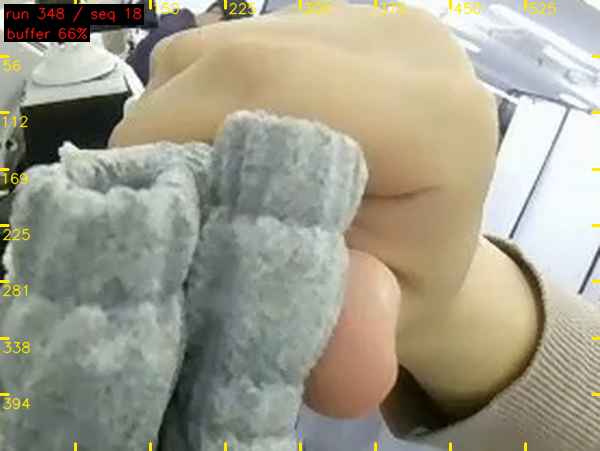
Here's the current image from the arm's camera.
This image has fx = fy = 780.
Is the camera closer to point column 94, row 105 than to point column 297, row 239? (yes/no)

no

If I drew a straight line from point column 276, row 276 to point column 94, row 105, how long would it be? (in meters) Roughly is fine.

around 0.25m

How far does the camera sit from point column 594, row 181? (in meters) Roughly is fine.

around 5.41m

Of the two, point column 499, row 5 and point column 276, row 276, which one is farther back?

point column 499, row 5

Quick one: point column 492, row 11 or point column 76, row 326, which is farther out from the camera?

point column 492, row 11

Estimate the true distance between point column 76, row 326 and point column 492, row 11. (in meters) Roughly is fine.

around 5.75m

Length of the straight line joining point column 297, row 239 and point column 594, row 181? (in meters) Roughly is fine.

around 5.72m

